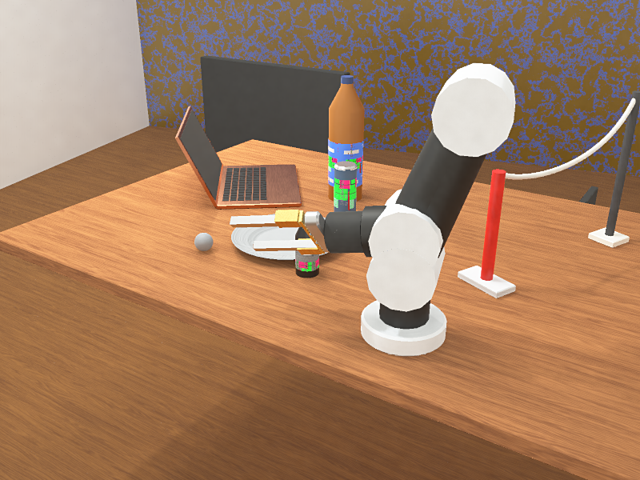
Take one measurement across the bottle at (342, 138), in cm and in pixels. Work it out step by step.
True span ≈ 8.3 cm
Endpoints: (329, 138), (363, 138)
Apparent span = 363 − 329 = 34 px
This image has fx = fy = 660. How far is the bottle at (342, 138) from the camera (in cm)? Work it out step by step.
Depth = focal length × true span ÷ apparent span = 660 × 8.3 ÷ 34 = 161.1 cm
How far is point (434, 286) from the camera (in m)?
1.01
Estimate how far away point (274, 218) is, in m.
1.05
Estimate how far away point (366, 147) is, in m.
4.88
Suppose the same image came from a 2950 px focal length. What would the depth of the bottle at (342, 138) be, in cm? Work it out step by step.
Depth = focal length × true span ÷ apparent span = 2950 × 8.3 ÷ 34 = 720.1 cm
